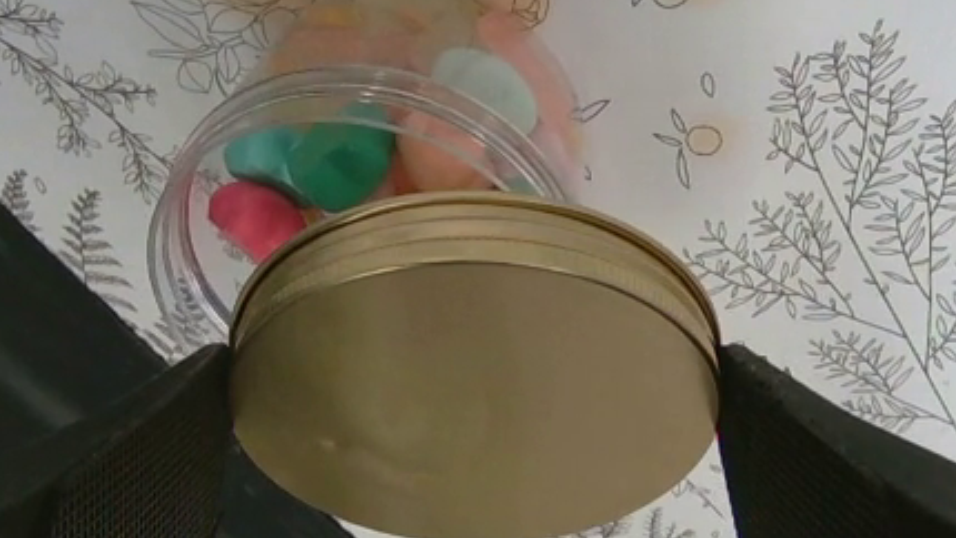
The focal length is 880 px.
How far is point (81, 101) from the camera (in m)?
0.219
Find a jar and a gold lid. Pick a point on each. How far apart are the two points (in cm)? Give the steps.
Jar: at (387, 72), depth ≈ 15.0 cm
Gold lid: at (481, 367), depth ≈ 13.3 cm
Offset across the image ≈ 5.1 cm
Depth offset = 15.0 - 13.3 = 1.7 cm
Total distance = √(offset across the image² + depth offset²) = √(5.1² + 1.7²) = 5.4 cm
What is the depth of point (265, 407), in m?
0.144
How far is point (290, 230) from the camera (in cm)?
18.9
